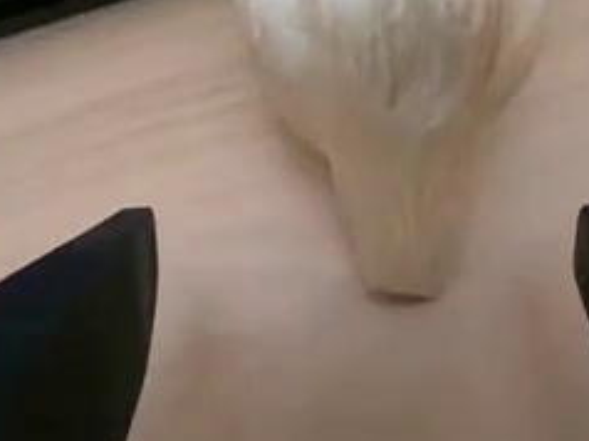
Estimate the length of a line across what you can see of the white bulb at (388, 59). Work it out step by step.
True span ~ 4.0 cm
Endpoints: (266, 101), (543, 8)
Span in pixels = sqrt((543 - 266)**2 + (101 - 8)**2) = 292 px
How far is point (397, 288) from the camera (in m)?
0.124
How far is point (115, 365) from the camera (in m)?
0.091
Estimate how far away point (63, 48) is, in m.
0.147
